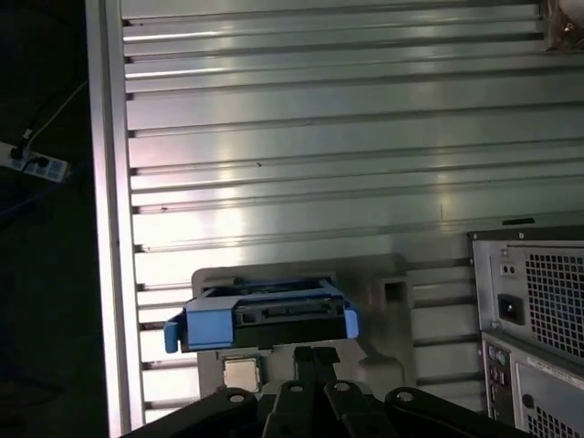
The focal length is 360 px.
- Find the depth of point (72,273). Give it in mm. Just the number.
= 1181
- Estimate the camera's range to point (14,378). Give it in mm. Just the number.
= 1162
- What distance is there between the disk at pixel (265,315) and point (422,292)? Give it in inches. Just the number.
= 8.7
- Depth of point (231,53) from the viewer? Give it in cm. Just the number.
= 38.2
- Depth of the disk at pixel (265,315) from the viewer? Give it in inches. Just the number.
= 8.6
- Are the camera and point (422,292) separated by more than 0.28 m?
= yes
